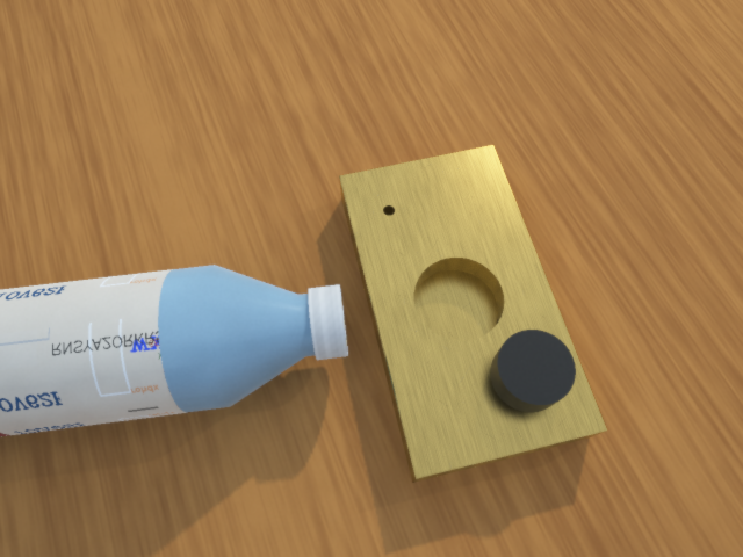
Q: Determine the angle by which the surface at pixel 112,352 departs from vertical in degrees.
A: 69
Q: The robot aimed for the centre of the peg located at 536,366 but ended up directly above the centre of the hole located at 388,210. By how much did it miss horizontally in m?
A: 0.10
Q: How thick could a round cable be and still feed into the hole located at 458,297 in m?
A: 0.04
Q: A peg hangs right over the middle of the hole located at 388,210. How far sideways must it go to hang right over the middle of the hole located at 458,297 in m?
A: 0.05
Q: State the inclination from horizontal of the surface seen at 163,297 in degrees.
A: 15
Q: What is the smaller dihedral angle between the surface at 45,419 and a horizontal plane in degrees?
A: 73
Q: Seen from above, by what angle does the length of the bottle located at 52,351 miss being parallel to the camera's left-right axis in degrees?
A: 7
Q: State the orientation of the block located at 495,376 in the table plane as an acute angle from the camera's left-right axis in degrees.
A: 77
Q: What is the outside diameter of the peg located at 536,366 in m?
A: 0.03
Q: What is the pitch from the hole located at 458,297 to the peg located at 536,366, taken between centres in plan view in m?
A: 0.04
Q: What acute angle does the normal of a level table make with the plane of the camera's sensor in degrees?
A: 66
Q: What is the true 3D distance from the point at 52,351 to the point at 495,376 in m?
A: 0.17
